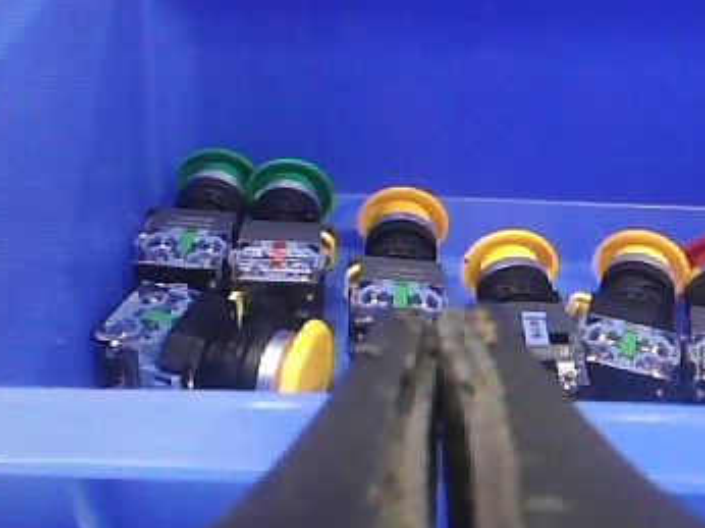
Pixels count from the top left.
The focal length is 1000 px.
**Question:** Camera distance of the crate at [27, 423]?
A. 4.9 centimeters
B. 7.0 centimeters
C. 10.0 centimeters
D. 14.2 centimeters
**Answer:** D. 14.2 centimeters

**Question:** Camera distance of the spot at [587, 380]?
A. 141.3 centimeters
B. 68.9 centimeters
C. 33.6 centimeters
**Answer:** C. 33.6 centimeters

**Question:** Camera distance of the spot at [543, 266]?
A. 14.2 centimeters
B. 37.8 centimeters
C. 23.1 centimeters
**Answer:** B. 37.8 centimeters

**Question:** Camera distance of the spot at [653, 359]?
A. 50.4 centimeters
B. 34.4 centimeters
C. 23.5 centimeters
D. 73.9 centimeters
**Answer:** B. 34.4 centimeters

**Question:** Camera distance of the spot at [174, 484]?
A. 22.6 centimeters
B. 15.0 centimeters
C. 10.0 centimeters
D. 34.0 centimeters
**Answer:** B. 15.0 centimeters

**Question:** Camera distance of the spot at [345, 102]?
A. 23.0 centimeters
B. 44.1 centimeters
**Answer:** B. 44.1 centimeters

